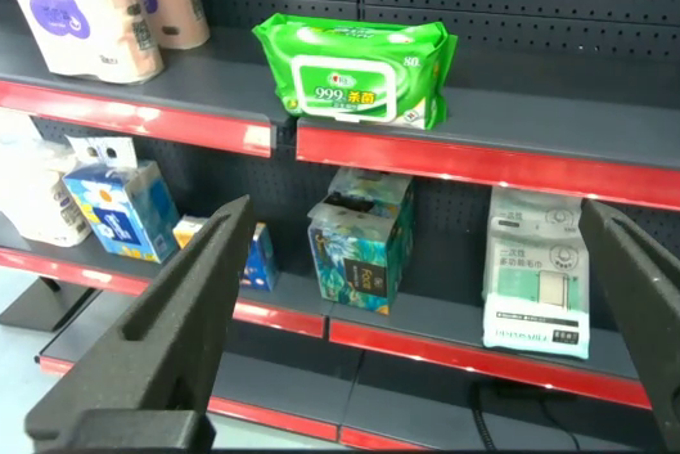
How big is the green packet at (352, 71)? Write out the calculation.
Physical size ~ 18.7 cm
Opposite edges: (271, 67), (445, 76)
Size in the image = sqrt((445 - 271)**2 + (76 - 67)**2) = 174 px
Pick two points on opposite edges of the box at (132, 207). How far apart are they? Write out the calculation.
Physical size ~ 16.0 cm
Opposite edges: (93, 230), (166, 188)
Size in the image = sqrt((166 - 93)**2 + (230 - 188)**2) = 84 px
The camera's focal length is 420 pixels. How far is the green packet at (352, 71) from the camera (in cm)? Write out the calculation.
Depth = focal length * physical size / size in the image = 420 * 18.7 / 174 = 45.1 cm
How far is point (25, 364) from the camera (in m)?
1.217
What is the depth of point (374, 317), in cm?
74.3
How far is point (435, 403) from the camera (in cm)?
98.8
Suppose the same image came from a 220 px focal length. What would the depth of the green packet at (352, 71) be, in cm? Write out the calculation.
Depth = focal length * physical size / size in the image = 220 * 18.7 / 174 = 23.6 cm
